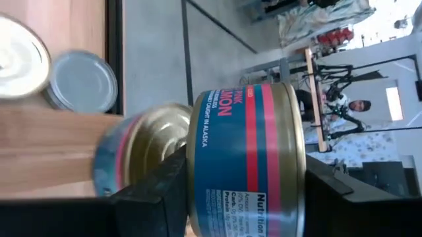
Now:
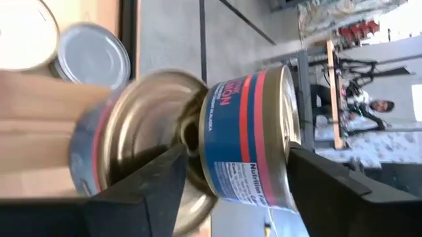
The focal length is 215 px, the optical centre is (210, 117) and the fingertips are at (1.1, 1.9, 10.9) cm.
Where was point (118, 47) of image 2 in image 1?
[106, 70]
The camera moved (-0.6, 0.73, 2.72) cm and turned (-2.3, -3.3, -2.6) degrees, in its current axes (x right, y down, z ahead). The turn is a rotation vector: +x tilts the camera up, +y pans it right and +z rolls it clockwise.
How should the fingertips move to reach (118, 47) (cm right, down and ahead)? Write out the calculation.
In image 1: (106, 70)
Lens distortion: small
With the camera's turn undone = (106, 70) rotated by (2.3, 3.3, 2.6) degrees = (122, 58)
Parallax in y = 58 - 47 = 11 px
Pixels from centre = 58 - 117 = -59 px
Depth = (focal length * move down - pixels from centre * move ahead) / parallax = (215 * 0.73 - (-59) * 2.72) / 11 = (156.95 - (-160.48)) / 11 = 317.43 / 11 = 28.9 cm
Right of the camera = (x - centre x) * depth / focal length = (118 - 210) * 28.9 / 215 = -12.4 cm
Down from the camera = (y - centre y) * depth / focal length = (47 - 117) * 28.9 / 215 = -9.4 cm
From the fingertips = (right, down, depth) - fingertips = (-12.4, -9.4, 28.9) - (1.1, 1.9, 10.9) = (-13.5, -11.3, 18.0) cm
If I closed now, would that point be between the fingertips? no
